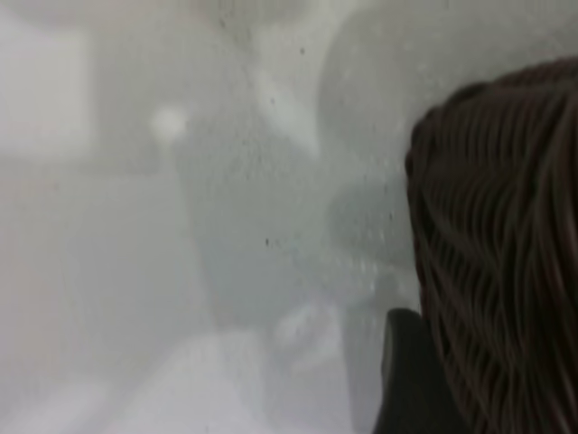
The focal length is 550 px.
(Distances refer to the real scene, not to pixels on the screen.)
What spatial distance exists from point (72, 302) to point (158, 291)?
26 mm

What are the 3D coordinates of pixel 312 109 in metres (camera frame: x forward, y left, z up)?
(0.183, -0.006, 0.038)

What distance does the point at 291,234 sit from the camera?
0.193 meters

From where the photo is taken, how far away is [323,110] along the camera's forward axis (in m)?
0.184

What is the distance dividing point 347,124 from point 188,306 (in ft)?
0.270

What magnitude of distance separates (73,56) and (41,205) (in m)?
0.045

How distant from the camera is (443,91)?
195 millimetres

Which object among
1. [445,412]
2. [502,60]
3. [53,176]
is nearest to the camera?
[445,412]

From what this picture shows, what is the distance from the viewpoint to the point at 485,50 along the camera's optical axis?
19.6 cm

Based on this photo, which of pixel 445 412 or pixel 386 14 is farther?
pixel 386 14

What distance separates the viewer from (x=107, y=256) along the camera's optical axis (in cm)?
17.6

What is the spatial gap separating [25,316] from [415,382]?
0.130 meters

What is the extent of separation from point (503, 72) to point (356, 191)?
6.8cm

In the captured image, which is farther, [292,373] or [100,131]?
[292,373]

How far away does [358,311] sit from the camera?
0.209 meters

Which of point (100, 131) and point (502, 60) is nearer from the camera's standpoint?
point (100, 131)

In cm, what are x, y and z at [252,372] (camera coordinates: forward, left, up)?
(20.2, 1.6, -5.4)

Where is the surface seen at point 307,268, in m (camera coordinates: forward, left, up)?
(0.198, -0.004, -0.016)

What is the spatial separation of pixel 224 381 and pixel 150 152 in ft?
0.281

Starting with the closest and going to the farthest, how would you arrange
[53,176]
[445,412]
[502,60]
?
1. [445,412]
2. [53,176]
3. [502,60]

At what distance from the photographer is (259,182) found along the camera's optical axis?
18.4 centimetres

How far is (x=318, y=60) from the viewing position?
0.180 metres

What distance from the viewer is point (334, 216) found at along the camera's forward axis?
0.196 metres
